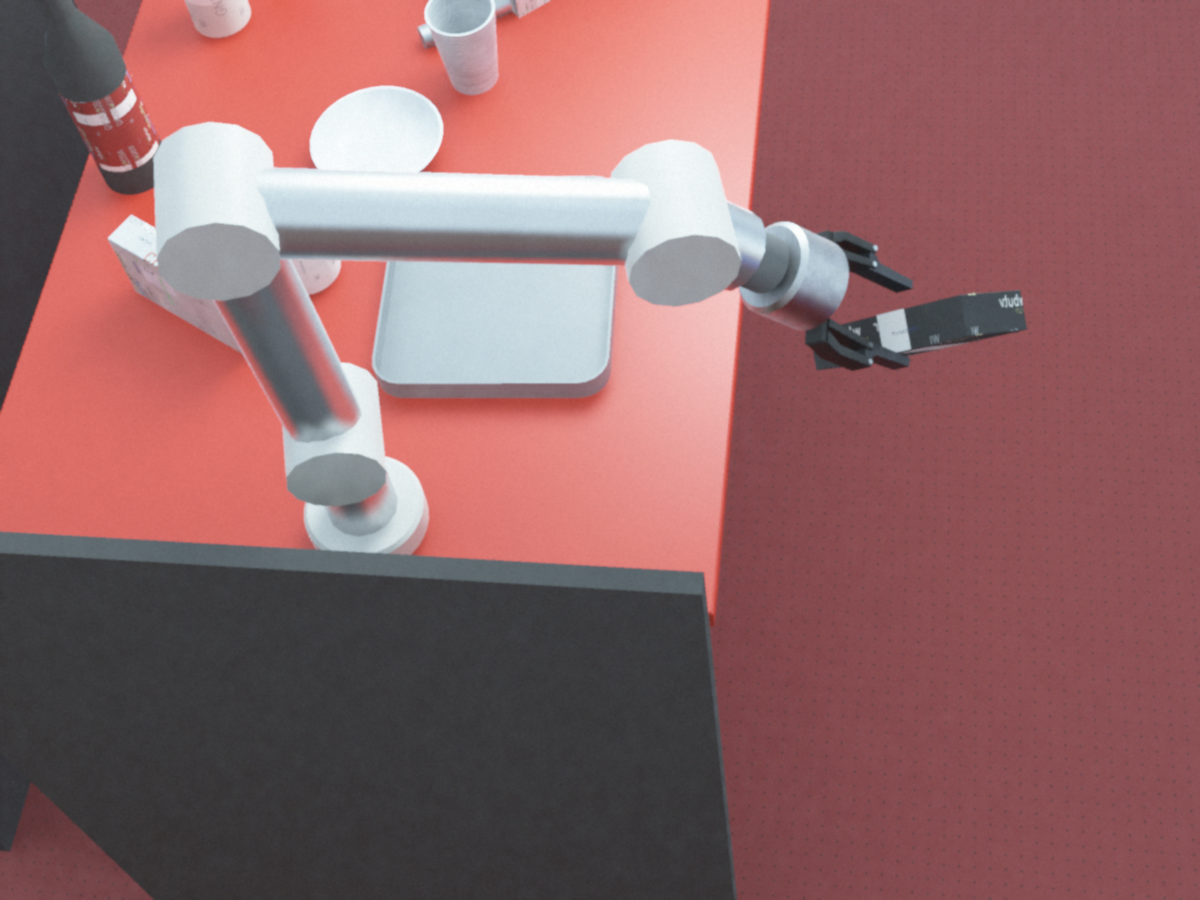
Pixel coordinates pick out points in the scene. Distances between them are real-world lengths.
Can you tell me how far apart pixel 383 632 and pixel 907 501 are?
137.3 centimetres

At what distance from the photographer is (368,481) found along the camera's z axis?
154.8cm

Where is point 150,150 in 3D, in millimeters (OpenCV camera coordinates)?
(-495, -330, 1921)

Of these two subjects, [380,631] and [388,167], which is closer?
[380,631]

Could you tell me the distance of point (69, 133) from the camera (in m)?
2.611

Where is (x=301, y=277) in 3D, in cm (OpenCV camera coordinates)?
(-31.2, -18.0, 182.3)

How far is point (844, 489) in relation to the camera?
2712mm

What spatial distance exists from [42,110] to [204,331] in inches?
34.03

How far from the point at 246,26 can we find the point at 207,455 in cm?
60.0

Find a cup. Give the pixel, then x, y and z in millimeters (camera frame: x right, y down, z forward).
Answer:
(466, 42), at (-145, -444, 1900)

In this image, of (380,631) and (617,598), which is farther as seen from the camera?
(380,631)

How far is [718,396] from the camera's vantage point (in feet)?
5.703

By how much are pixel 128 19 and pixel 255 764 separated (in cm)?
206.3

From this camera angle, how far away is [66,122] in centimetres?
260.0

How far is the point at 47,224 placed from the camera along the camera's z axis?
255.5 cm

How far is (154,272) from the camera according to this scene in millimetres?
1794

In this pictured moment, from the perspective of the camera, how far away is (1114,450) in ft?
8.862

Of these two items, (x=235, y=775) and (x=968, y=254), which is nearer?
(x=235, y=775)
